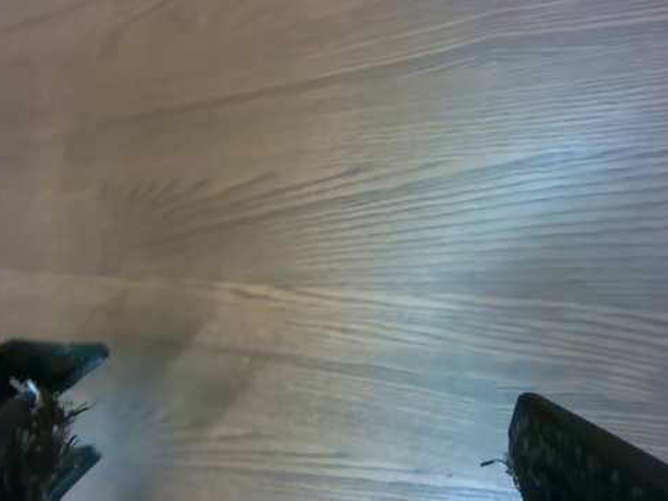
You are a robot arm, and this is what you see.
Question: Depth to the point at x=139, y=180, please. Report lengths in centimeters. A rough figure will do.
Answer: 55cm

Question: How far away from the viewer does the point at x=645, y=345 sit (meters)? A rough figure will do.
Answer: 0.36m

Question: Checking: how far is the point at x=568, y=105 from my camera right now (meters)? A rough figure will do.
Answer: 0.37m

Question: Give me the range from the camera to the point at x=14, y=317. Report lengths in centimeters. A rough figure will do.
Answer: 66cm

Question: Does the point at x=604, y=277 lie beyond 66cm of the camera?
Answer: no

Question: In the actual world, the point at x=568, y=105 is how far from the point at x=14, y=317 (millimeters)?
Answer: 770mm

